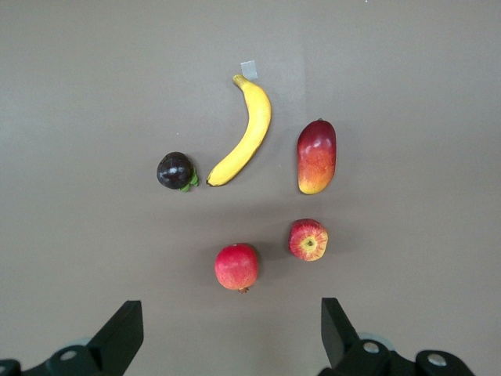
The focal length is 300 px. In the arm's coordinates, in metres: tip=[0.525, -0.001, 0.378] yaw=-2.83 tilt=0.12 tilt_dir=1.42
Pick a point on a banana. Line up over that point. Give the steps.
Banana: pixel (243, 141)
Going straight down, the gripper lands at: (258, 185)
Offset right in the picture ≈ -0.021 m
Offset up in the picture ≈ 0.078 m
Picture right, in the arm's axes = (cos(yaw), sin(yaw)) = (cos(-2.83), sin(-2.83)) = (-0.952, -0.307)
Picture up, in the arm's axes = (-sin(yaw), cos(yaw)) = (0.307, -0.952)
Move = offset right × picture right + offset up × picture up = -0.021 × (-0.952, -0.307) + 0.078 × (0.307, -0.952) = (0.044, -0.068) m
Target = tip + move = (0.525, -0.001) + (0.044, -0.068) = (0.569, -0.069) m
Distance to move = √(0.044² + (-0.068)²) = 0.081 m
Lined up to begin with (within 0.02 m)? 0.081 ≥ 0.02, so no
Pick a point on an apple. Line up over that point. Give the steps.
Apple: pixel (309, 239)
Going straight down, the gripper lands at: (258, 185)
Offset right in the picture ≈ 0.084 m
Offset up in the picture ≈ -0.079 m
Picture right, in the arm's axes = (cos(yaw), sin(yaw)) = (cos(-2.83), sin(-2.83)) = (-0.952, -0.307)
Picture up, in the arm's axes = (-sin(yaw), cos(yaw)) = (0.307, -0.952)
Move = offset right × picture right + offset up × picture up = 0.084 × (-0.952, -0.307) + (-0.079) × (0.307, -0.952) = (-0.104, 0.049) m
Target = tip + move = (0.525, -0.001) + (-0.104, 0.049) = (0.421, 0.048) m
Distance to move = √((-0.104)² + 0.049²) = 0.115 m
Lined up to begin with (within 0.02 m)? 0.115 ≥ 0.02, so no
